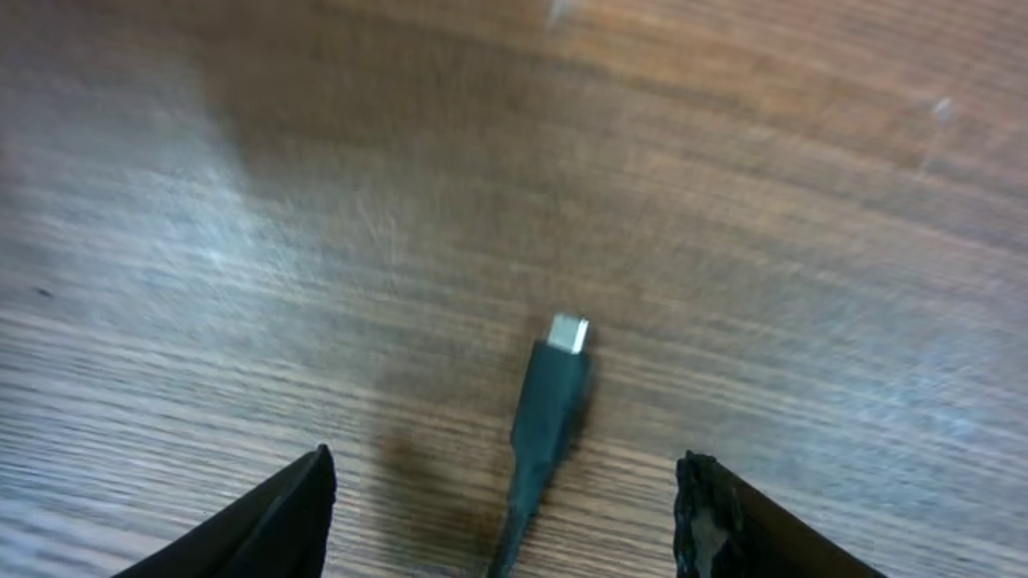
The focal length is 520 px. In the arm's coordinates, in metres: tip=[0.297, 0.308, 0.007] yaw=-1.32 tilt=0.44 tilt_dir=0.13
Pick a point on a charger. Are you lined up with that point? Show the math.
Charger: pixel (546, 421)
Where the gripper would land: (504, 452)
Offset right in the image ≈ 0.009 m
Offset up in the image ≈ 0.007 m
Image right, in the arm's axes = (cos(yaw), sin(yaw)) = (cos(-1.32), sin(-1.32)) = (0.248, -0.969)
Image up, in the arm's axes = (-sin(yaw), cos(yaw)) = (0.969, 0.248)
Move = offset right · image right + offset up · image up = 0.009 · (0.248, -0.969) + 0.007 · (0.969, 0.248) = (0.009, -0.007) m
Target = tip + move = (0.297, 0.308) + (0.009, -0.007) = (0.306, 0.301) m
Length of the move = √(0.009² + (-0.007)²) = 0.011 m
Lined up (within 0.02 m)? 0.011 < 0.02, so yes
